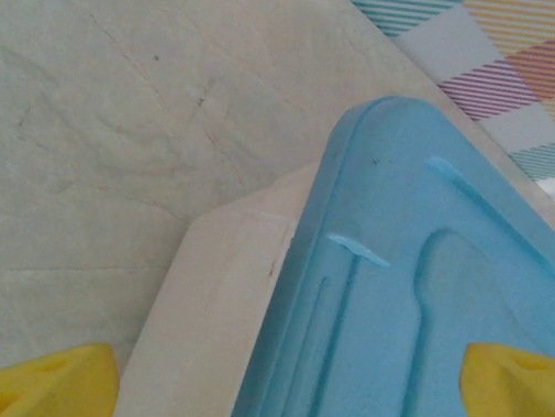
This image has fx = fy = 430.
Input: does the spot at 286,57 sit closer to the lens than the spot at 65,70 does
Output: No
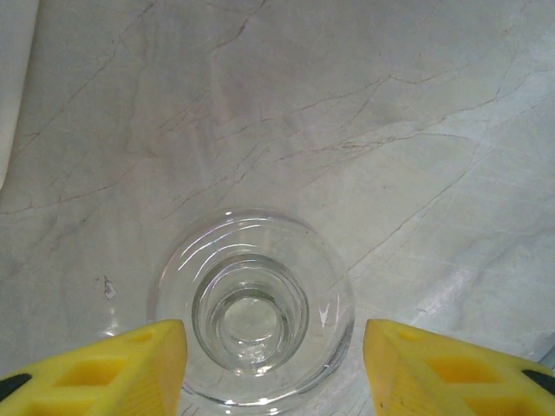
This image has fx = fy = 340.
Input: does the spot at 206,269 sit closer to the lens than the spot at 24,371 does
Output: No
